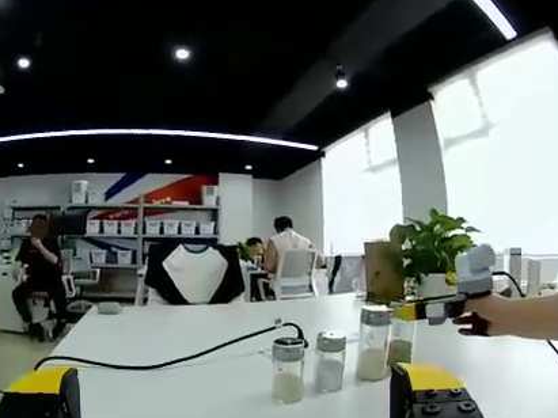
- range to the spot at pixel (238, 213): 5.49 metres
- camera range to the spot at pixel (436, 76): 2.47 metres
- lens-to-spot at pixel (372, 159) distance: 3.71 metres
